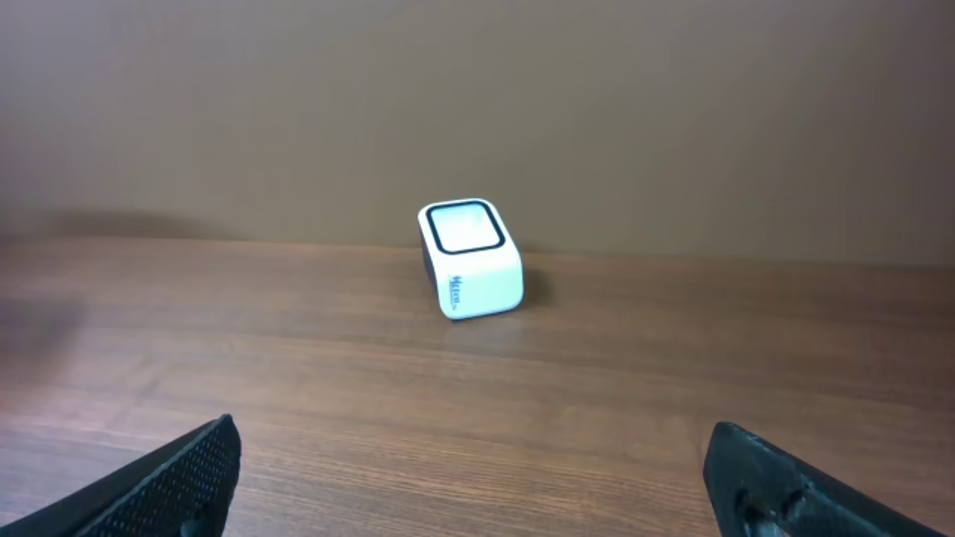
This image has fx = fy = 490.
For the fingertips to be even with the white barcode scanner at 472,255, the arm must advance 37 centimeters.
